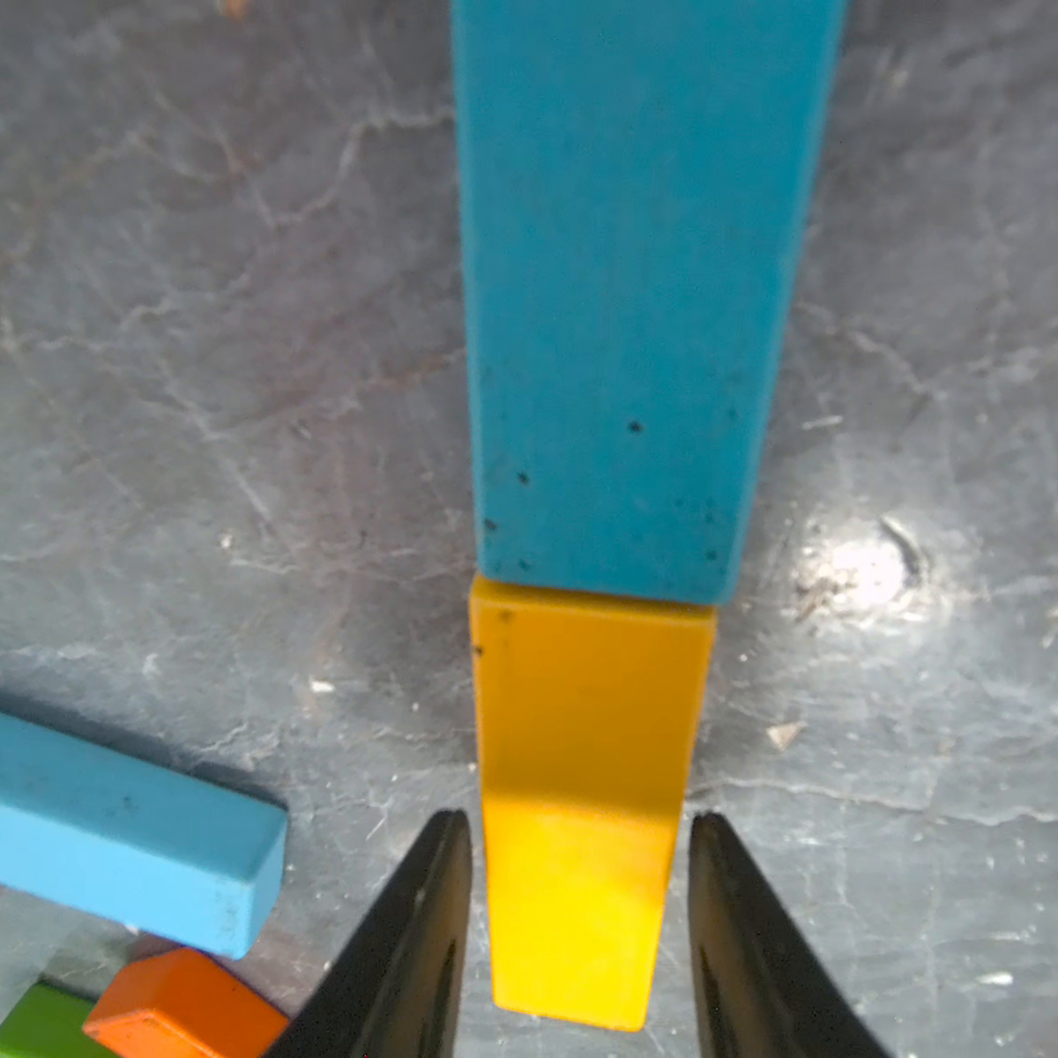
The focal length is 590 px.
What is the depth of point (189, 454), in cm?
8.1
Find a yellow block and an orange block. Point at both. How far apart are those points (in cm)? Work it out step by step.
Yellow block: pixel (592, 666), depth ~ 7.1 cm
Orange block: pixel (174, 1008), depth ~ 14.0 cm
Offset in the image plane ~ 13.5 cm
Depth offset = 14.0 - 7.1 = 6.9 cm
Total distance = sqrt(offset in the image plane**2 + depth offset**2) = sqrt(13.5**2 + 6.9**2) = 15.2 cm
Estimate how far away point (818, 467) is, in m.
0.07
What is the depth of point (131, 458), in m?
0.08
